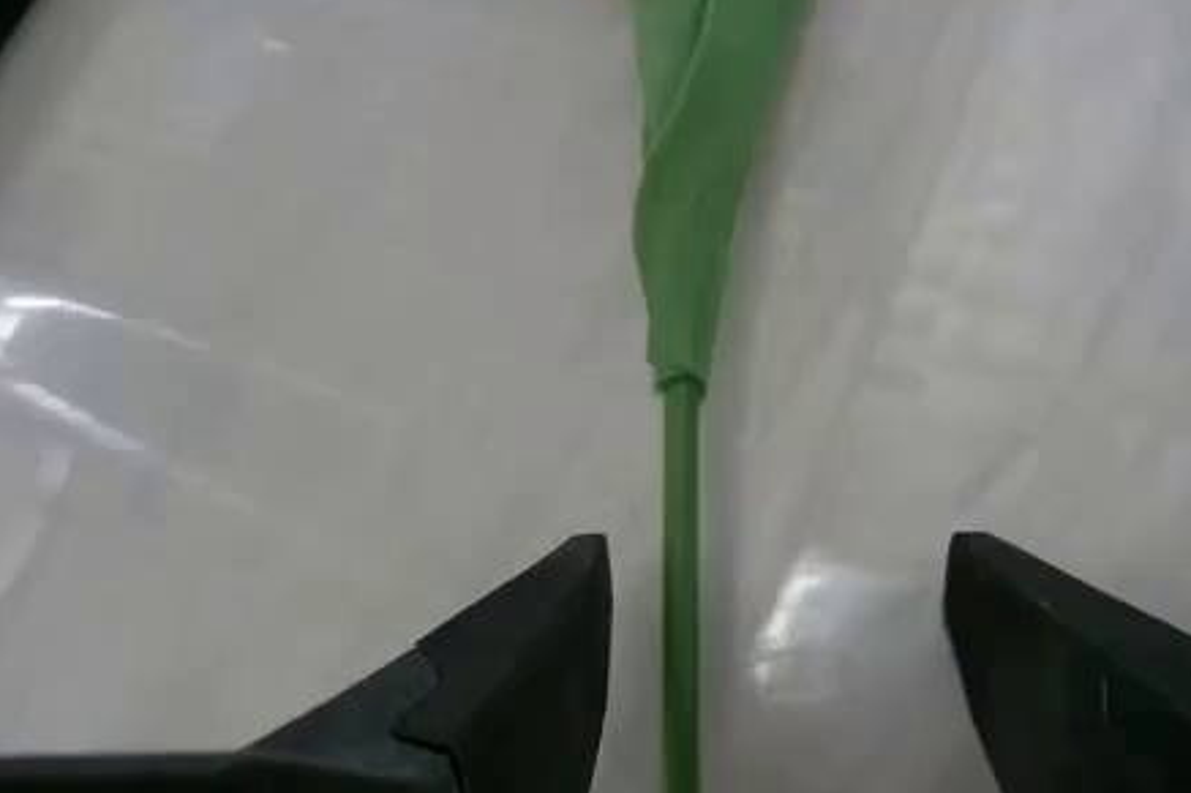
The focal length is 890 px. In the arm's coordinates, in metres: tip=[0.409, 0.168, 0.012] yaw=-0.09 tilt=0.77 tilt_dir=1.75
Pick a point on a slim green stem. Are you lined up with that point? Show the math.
Slim green stem: pixel (679, 609)
Going straight down, the gripper lands at: (785, 587)
Gap right in the picture: about -0.014 m
Gap up in the picture: about -0.002 m
Picture right, in the arm's axes = (cos(yaw), sin(yaw)) = (cos(-0.09), sin(-0.09)) = (0.996, -0.090)
Picture up, in the arm's axes = (-sin(yaw), cos(yaw)) = (0.090, 0.996)
Move = gap right * picture right + gap up * picture up = -0.014 * (0.996, -0.090) + (-0.002) * (0.090, 0.996) = (-0.014, -0.001) m
New position = tip + move = (0.409, 0.168) + (-0.014, -0.001) = (0.395, 0.167) m
Length of the move = sqrt((-0.014)^2 + (-0.001)^2) = 0.014 m
Lined up (within 0.02 m)? 0.014 < 0.02, so yes
